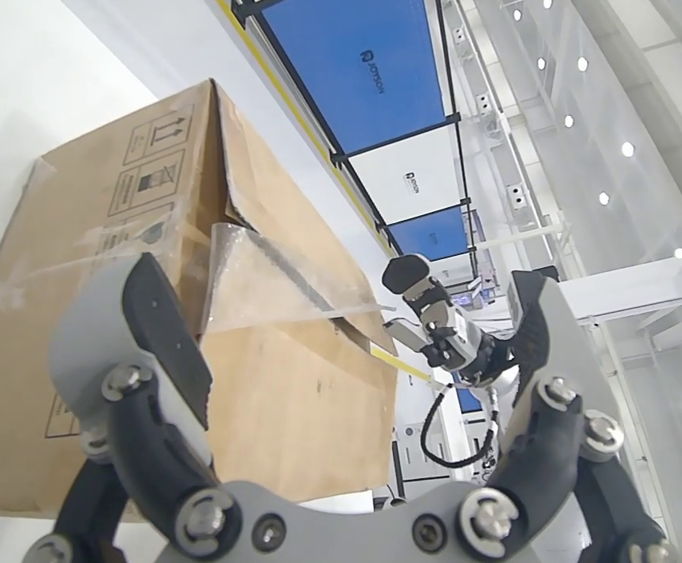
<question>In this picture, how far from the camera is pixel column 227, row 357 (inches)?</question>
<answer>About 7.0 inches from the camera.</answer>
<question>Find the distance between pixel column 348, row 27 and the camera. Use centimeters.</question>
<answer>The camera is 225.3 centimeters from pixel column 348, row 27.</answer>
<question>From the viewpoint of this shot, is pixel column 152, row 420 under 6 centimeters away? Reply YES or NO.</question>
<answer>NO</answer>
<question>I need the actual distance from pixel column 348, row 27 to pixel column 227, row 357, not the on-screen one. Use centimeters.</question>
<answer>~262.2 centimeters</answer>
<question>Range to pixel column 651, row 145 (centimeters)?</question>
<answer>It's 466.5 centimeters away.</answer>
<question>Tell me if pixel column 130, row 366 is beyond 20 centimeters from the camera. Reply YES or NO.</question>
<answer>NO</answer>
